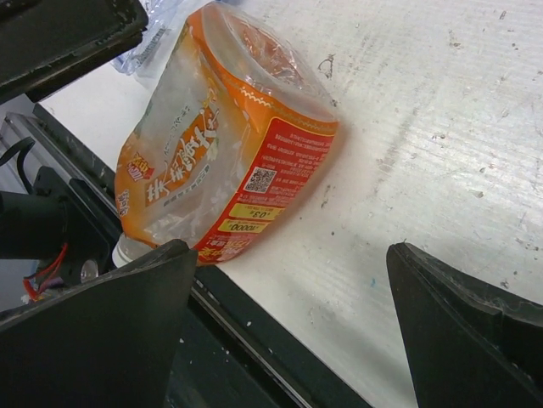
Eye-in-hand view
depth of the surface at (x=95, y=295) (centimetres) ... 9
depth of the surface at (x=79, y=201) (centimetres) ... 38
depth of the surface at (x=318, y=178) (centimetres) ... 21
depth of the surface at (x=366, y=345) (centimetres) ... 18
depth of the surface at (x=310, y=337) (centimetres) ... 20
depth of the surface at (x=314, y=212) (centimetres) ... 21
